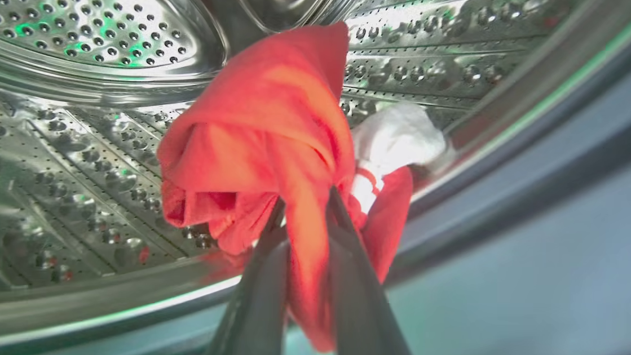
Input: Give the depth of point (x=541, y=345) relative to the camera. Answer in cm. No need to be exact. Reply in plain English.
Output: Along the camera's viewing axis, point (x=541, y=345) is 10 centimeters out.
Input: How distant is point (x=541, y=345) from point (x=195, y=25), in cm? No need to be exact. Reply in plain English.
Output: A string stretched from point (x=195, y=25) to point (x=541, y=345) would measure 40 centimeters.
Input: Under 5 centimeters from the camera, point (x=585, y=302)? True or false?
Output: False
